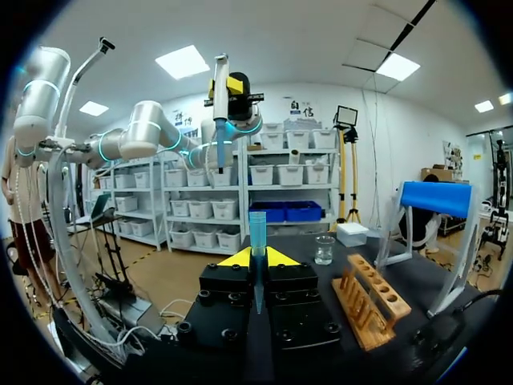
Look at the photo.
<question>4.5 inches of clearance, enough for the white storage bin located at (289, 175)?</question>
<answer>no</answer>
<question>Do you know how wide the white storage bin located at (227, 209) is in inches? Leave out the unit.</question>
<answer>11.9</answer>
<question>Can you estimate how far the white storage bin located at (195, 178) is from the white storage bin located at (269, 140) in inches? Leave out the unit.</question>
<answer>41.8</answer>
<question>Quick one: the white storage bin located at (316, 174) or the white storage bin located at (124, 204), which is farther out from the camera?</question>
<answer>white storage bin located at (124, 204)</answer>
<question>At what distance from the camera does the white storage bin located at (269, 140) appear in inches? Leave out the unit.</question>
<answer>79.7</answer>
